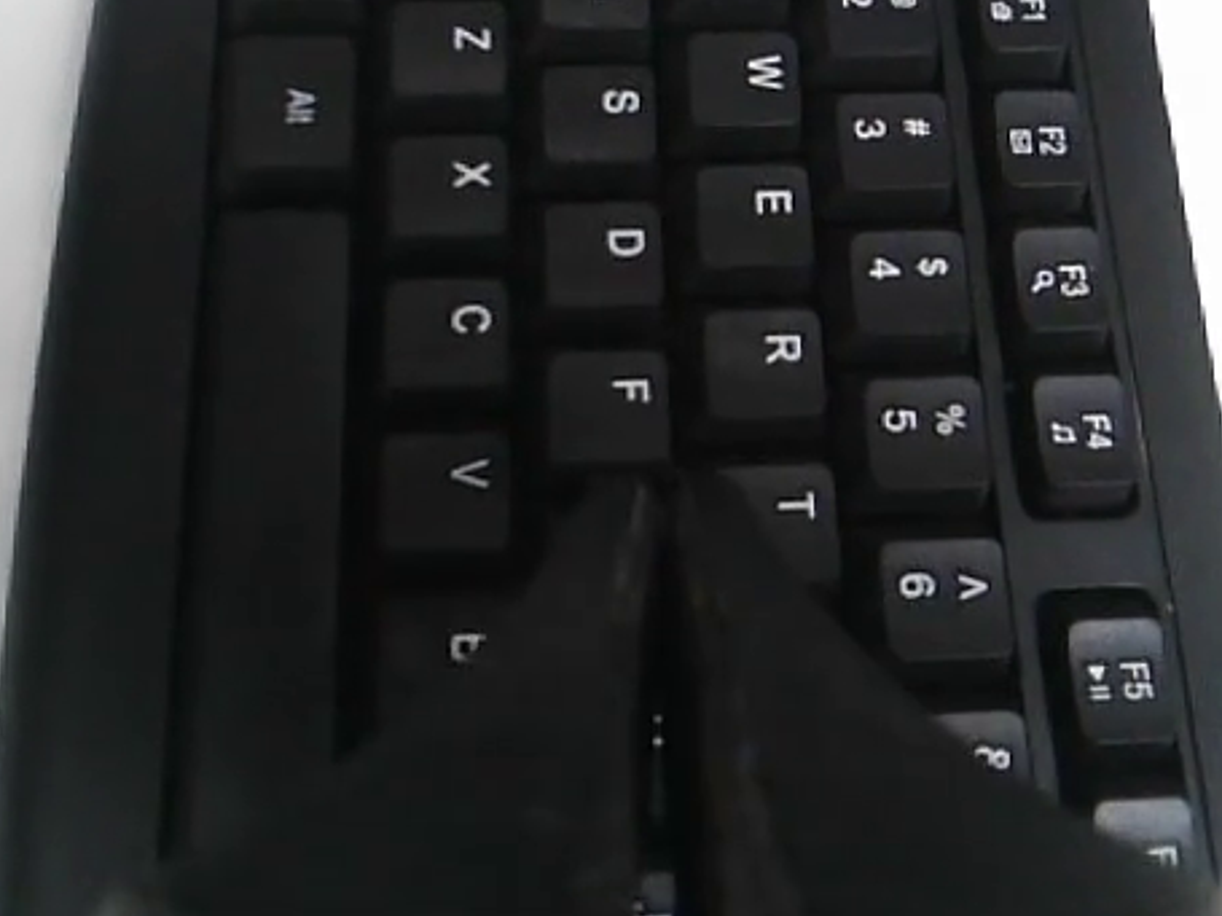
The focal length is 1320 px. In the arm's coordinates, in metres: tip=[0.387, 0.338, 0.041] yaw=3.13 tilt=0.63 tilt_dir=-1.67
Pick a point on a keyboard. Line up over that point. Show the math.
Keyboard: pixel (597, 92)
Going straight down, the gripper lands at: (635, 643)
Gap right in the picture ≈ -0.006 m
Gap up in the picture ≈ 0.068 m
Picture right, in the arm's axes = (cos(yaw), sin(yaw)) = (cos(3.13), sin(3.13)) = (-1.000, 0.012)
Picture up, in the arm's axes = (-sin(yaw), cos(yaw)) = (-0.012, -1.000)
Move = gap right × picture right + gap up × picture up = -0.006 × (-1.000, 0.012) + 0.068 × (-0.012, -1.000) = (0.005, -0.068) m
Target = tip + move = (0.387, 0.338) + (0.005, -0.068) = (0.392, 0.270) m
Length of the move = √(0.005² + (-0.068)²) = 0.068 m
Already lined up (within 0.02 m)? 0.068 ≥ 0.02, so no
